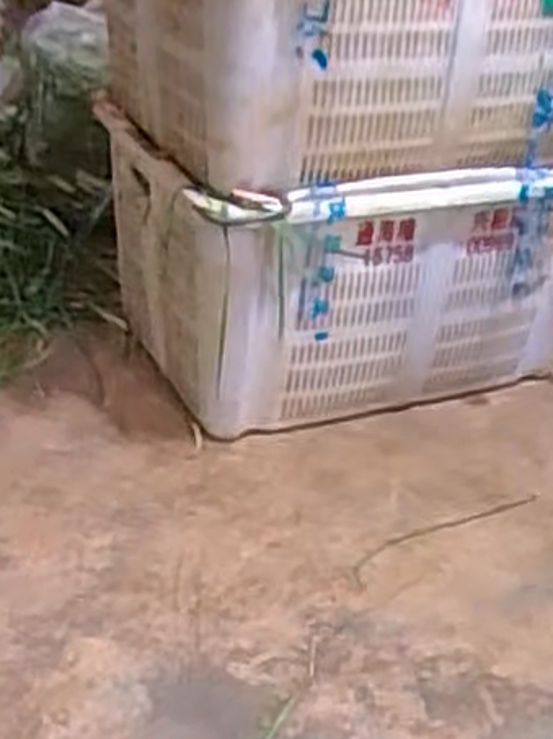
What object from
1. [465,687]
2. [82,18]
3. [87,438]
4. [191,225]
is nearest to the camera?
[465,687]

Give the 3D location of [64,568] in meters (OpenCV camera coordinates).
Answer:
(-0.244, 0.230, 1.265)

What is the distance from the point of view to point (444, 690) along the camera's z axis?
116.4cm

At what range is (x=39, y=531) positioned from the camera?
131.4 cm

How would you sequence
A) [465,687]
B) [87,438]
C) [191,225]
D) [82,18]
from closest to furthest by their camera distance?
1. [465,687]
2. [191,225]
3. [87,438]
4. [82,18]

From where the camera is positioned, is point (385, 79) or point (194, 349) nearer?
point (385, 79)

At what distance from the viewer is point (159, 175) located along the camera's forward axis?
4.502 feet

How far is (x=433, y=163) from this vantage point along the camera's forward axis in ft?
4.54

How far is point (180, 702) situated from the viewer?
1113mm

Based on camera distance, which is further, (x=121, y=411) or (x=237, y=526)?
(x=121, y=411)

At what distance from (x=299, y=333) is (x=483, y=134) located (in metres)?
0.34

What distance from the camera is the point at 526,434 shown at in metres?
1.57

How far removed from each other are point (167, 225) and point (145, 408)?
30.7cm

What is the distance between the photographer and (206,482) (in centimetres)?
142.3

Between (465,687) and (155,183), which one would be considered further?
(155,183)

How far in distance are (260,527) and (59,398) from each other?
408 mm

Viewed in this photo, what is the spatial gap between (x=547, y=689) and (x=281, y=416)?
0.54 metres

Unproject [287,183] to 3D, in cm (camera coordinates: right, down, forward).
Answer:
(1.4, -22.3, 132.7)

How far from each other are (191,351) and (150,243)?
15.6cm

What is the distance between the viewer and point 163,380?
1.60 meters

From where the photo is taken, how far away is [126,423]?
1.54 m

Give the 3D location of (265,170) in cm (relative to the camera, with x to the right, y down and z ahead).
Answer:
(-1.3, -23.7, 131.8)

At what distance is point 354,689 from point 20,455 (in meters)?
0.55
